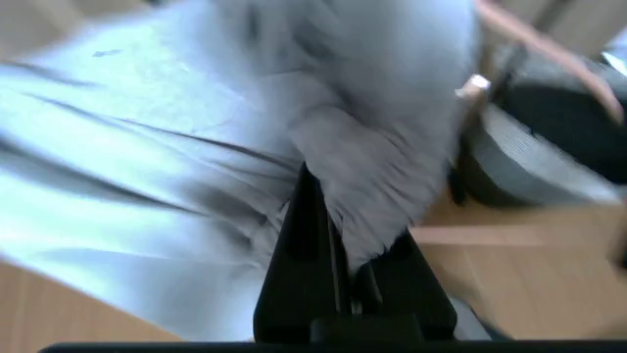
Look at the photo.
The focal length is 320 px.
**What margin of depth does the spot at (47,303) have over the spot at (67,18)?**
516 mm

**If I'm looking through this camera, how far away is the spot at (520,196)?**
1016 mm

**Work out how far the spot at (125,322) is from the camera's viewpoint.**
1150 mm

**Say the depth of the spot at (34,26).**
673 mm

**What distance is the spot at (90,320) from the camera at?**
1163 mm

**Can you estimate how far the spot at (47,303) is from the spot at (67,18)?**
1085 mm

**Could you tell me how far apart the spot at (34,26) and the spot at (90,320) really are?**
1013 mm

